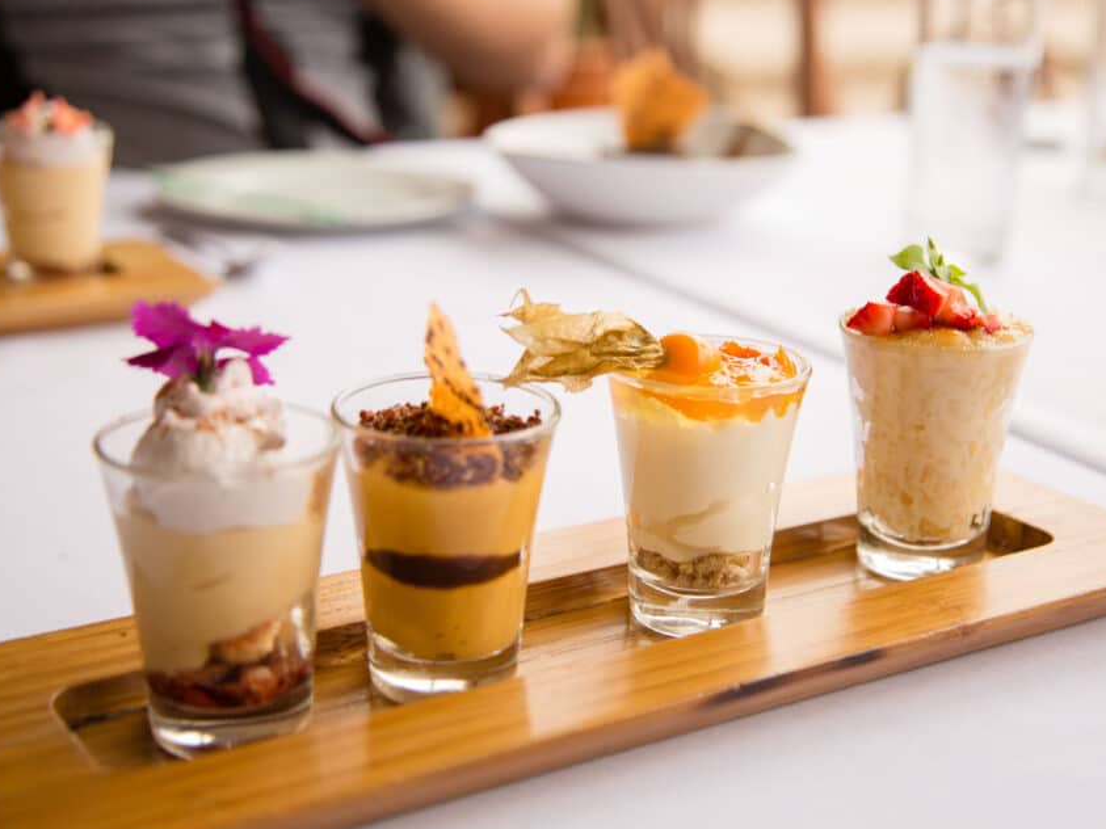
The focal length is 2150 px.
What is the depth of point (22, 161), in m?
0.907
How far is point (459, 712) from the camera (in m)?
0.581
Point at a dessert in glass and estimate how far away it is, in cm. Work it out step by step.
Location: (221, 533)
Edges: (200, 324), (232, 745)
Size in the image = √((232 − 200)² + (745 − 324)²) = 422 px
Real size ≈ 11.3 cm
Depth = focal length × real size / size in the image = 2150 × 11.3 / 422 = 57.6 cm
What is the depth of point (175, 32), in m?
1.311
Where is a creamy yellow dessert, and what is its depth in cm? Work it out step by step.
Location: (930, 416)
Edges: (919, 573), (933, 243)
Size in the image = √((933 − 919)² + (573 − 243)²) = 330 px
Real size ≈ 10.3 cm
Depth = focal length × real size / size in the image = 2150 × 10.3 / 330 = 67.1 cm
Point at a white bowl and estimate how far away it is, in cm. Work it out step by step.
Location: (629, 177)
Edges: (490, 142), (764, 186)
Size in the image = √((764 − 490)² + (186 − 142)²) = 278 px
Real size ≈ 13.6 cm
Depth = focal length × real size / size in the image = 2150 × 13.6 / 278 = 105.2 cm
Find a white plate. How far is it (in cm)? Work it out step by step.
Location: (307, 193)
Edges: (156, 182), (471, 198)
Size in the image = √((471 − 156)² + (198 − 182)²) = 315 px
Real size ≈ 15.9 cm
Depth = focal length × real size / size in the image = 2150 × 15.9 / 315 = 108.5 cm
